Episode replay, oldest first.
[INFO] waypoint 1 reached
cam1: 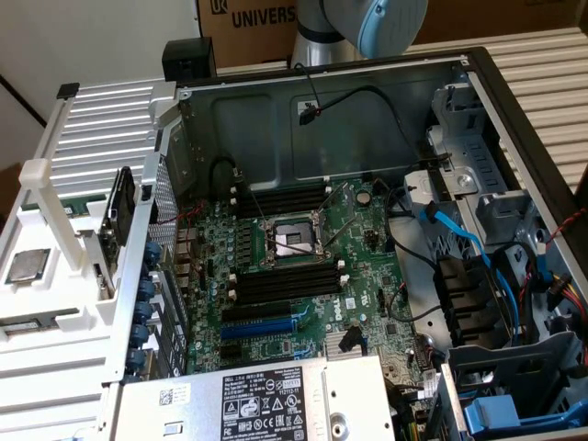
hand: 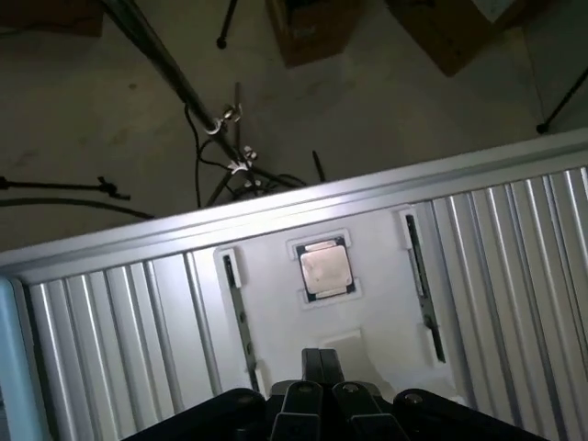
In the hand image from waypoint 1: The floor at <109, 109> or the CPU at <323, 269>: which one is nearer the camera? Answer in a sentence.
The nearer one is the CPU.

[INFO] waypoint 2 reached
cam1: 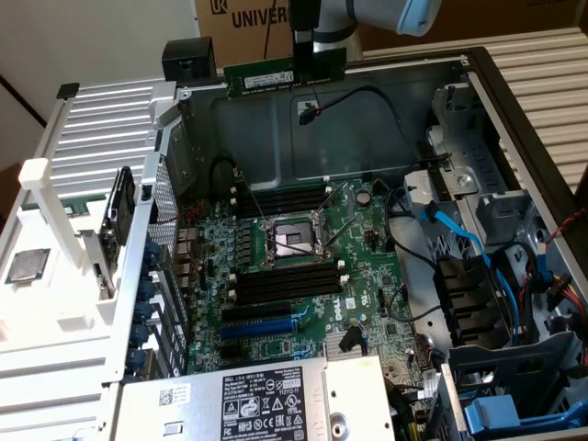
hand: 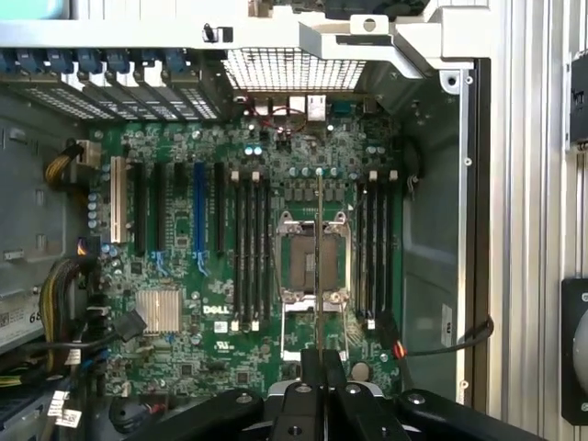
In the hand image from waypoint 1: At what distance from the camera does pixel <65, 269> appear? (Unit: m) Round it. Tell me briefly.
0.34 m or so.

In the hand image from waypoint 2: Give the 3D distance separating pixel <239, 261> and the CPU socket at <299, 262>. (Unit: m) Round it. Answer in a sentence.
That's roughly 0.06 m.

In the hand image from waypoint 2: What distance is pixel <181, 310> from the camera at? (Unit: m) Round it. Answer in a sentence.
Pixel <181, 310> sits about 0.38 m away.

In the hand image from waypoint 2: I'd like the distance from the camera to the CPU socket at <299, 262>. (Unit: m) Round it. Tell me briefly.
Somewhere near 0.38 m.

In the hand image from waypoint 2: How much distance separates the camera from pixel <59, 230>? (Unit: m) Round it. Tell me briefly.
Somewhere near 0.34 m.

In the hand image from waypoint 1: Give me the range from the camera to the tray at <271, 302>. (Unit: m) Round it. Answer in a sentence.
I'd say 0.33 m.

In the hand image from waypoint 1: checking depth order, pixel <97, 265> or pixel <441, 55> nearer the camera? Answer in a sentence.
That would be pixel <97, 265>.

